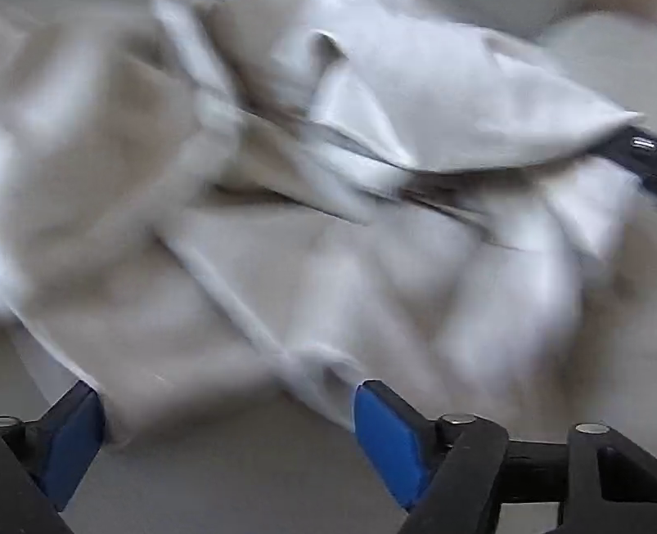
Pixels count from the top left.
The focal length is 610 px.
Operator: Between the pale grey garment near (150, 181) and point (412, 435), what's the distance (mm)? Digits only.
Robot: 132
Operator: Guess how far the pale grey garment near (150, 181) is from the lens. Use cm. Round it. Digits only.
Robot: 20
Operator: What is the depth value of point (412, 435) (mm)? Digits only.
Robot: 110
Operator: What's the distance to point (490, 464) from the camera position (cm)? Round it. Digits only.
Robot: 9
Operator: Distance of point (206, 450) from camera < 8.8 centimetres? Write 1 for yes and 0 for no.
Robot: 0
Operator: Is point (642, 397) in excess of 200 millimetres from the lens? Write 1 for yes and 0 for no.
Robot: 1
